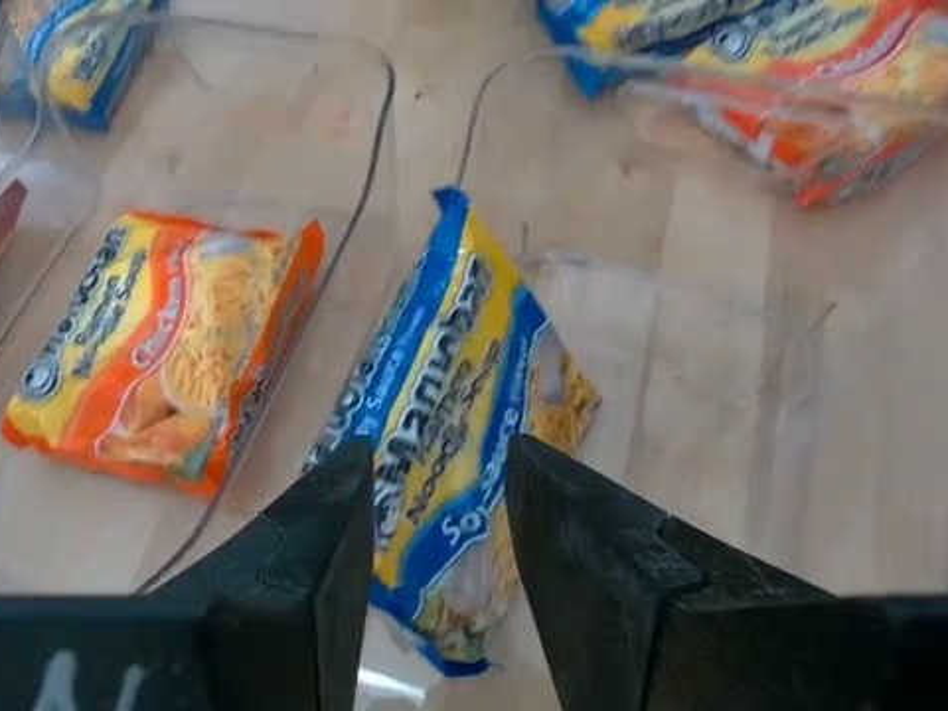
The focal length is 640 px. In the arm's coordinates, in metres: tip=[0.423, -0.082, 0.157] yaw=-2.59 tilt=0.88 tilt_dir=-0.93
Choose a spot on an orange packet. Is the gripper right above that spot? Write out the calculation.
Orange packet: at (162, 346)
Spot straight below the gripper: (456, 584)
Gap right in the picture ≈ -0.123 m
Gap up in the picture ≈ 0.109 m
Picture right, in the arm's axes = (cos(yaw), sin(yaw)) = (cos(-2.59), sin(-2.59)) = (-0.852, -0.524)
Picture up, in the arm's axes = (-sin(yaw), cos(yaw)) = (0.524, -0.852)
Move = gap right × picture right + gap up × picture up = -0.123 × (-0.852, -0.524) + 0.109 × (0.524, -0.852) = (0.162, -0.028) m
New position = tip + move = (0.423, -0.082) + (0.162, -0.028) = (0.585, -0.110) m
Length of the move = √(0.162² + (-0.028)²) = 0.164 m
Lined up (within 0.02 m)? 0.164 ≥ 0.02, so no
